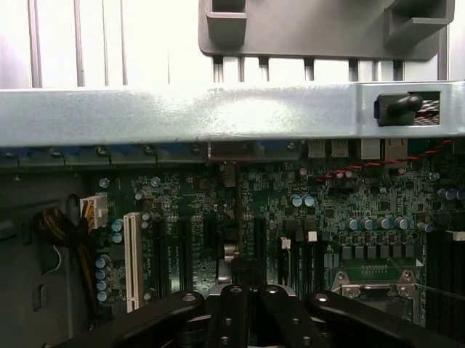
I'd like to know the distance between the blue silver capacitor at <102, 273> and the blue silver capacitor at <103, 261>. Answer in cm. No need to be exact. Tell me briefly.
Somewhere around 1 centimeter.
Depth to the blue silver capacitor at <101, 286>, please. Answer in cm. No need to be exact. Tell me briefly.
Depth: 23 centimeters.
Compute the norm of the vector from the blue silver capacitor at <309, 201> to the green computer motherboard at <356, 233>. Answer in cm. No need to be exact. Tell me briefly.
Just about 5 centimeters.
